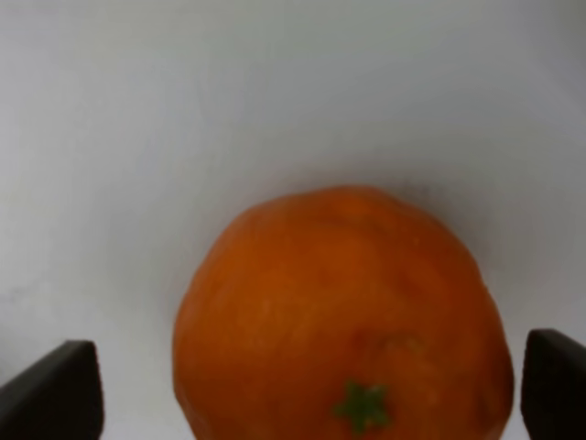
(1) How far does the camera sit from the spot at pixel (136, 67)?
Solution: 143 mm
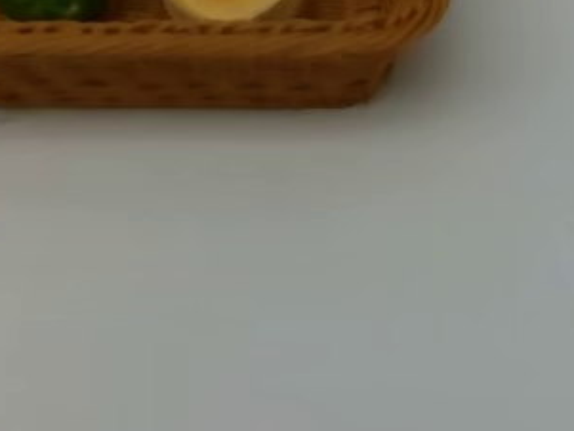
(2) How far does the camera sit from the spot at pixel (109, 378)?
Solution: 438 mm
